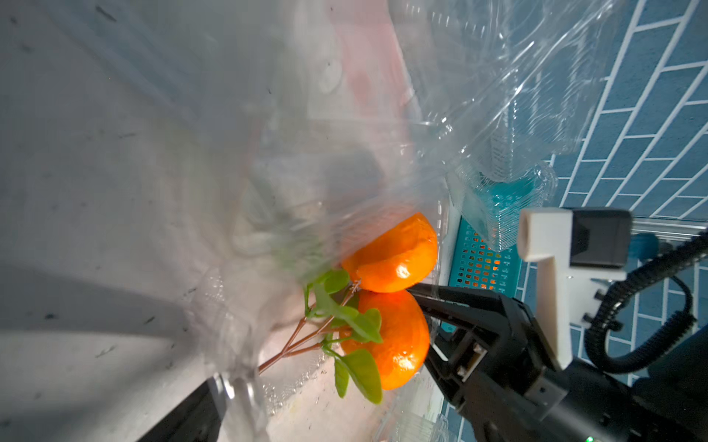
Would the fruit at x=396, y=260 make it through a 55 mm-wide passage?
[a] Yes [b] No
a

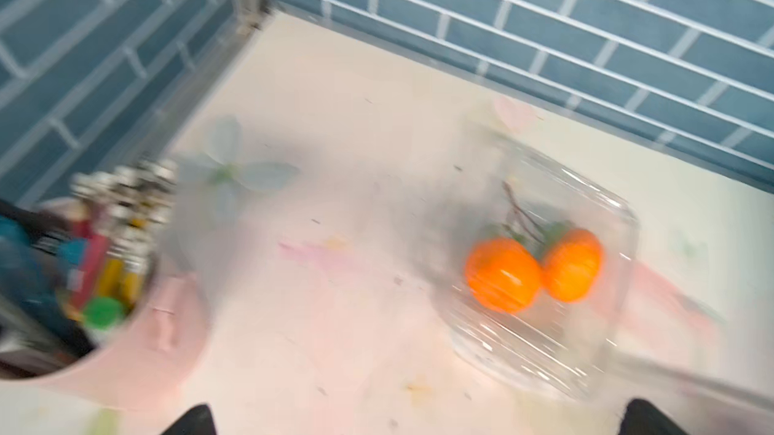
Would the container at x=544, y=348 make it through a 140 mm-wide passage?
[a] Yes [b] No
b

